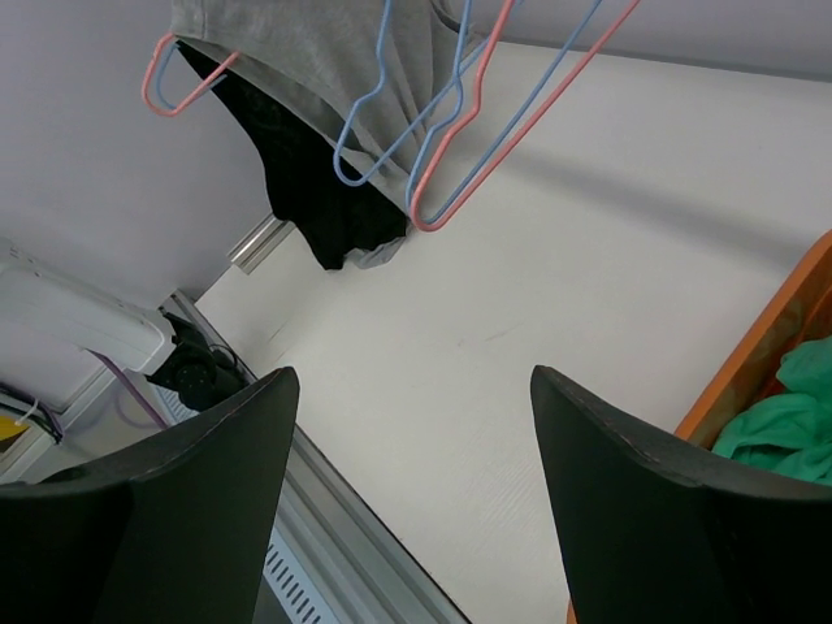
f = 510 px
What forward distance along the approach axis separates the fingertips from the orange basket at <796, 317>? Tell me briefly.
5.2 inches along the approach axis.
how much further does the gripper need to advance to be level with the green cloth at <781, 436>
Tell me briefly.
The green cloth is 2.5 inches ahead.
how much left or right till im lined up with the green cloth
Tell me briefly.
Should be 9.1 inches right.
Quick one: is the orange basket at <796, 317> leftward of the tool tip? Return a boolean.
False
